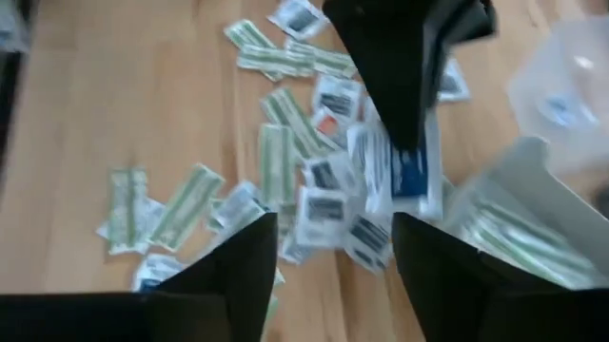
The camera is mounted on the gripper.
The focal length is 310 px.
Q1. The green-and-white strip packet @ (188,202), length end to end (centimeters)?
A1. 8.6 centimeters

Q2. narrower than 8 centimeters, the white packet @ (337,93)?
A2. Yes

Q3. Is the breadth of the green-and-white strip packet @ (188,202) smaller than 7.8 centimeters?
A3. Yes

